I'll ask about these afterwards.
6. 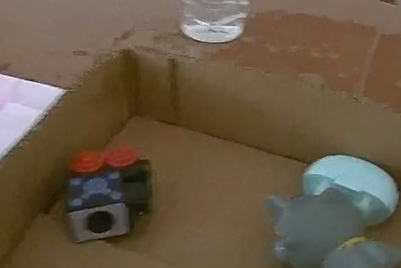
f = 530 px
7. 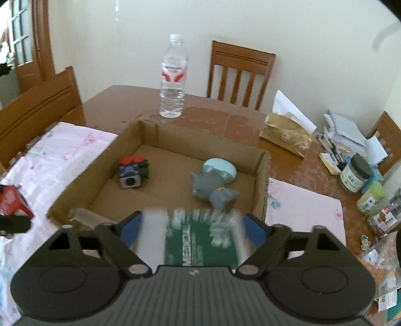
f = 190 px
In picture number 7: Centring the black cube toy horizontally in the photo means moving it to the right.
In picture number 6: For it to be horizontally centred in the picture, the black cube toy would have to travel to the right.
